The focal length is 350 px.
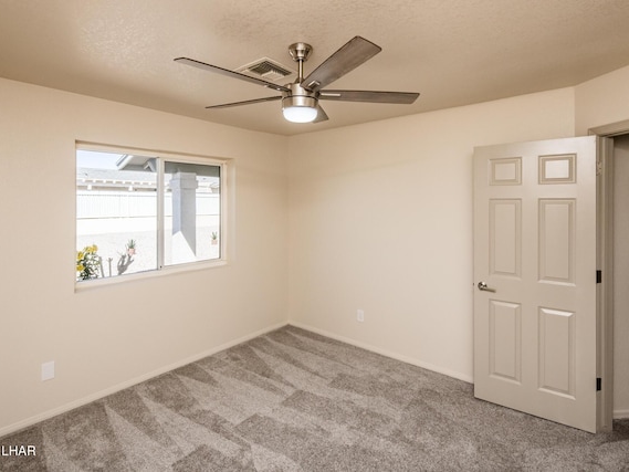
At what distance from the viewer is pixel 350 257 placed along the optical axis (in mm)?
4075

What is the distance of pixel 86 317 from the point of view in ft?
9.41

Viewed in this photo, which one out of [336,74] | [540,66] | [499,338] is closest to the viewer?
[336,74]

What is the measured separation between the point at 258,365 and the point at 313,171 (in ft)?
7.66

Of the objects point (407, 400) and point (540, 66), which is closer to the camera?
point (540, 66)

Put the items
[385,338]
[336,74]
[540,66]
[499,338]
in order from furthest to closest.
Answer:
1. [385,338]
2. [499,338]
3. [540,66]
4. [336,74]

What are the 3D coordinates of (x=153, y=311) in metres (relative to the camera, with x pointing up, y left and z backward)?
(-0.71, 1.53, -3.32)

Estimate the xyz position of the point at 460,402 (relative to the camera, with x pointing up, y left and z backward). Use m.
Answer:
(-1.35, -1.18, -2.86)

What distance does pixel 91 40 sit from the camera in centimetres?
190

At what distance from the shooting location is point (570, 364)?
255 cm

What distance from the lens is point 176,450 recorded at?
229cm

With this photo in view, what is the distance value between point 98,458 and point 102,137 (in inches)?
93.4

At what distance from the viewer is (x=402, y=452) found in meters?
2.28

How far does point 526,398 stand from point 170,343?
10.3ft

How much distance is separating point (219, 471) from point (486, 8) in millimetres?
2862

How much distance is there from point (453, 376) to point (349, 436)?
1366 mm

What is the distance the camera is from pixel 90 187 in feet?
9.94

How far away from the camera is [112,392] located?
299cm

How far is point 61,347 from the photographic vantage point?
2728mm

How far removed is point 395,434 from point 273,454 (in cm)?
85

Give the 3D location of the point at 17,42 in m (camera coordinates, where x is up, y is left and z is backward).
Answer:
(1.05, 1.62, -1.90)

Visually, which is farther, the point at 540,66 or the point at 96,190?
the point at 96,190

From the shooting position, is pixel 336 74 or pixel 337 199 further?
pixel 337 199
